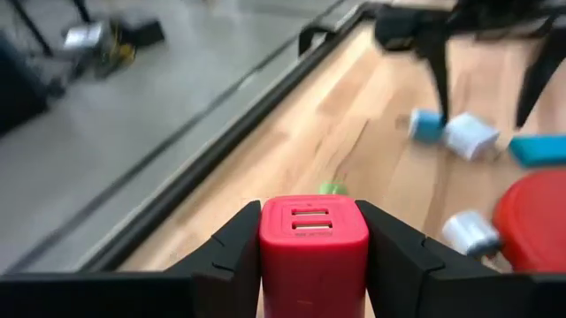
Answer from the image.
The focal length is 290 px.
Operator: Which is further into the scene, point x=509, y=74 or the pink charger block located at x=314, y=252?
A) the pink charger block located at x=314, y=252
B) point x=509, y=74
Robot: B
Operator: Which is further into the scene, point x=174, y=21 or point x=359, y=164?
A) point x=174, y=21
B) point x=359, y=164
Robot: A
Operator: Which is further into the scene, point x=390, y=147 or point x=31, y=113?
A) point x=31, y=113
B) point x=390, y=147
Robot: A
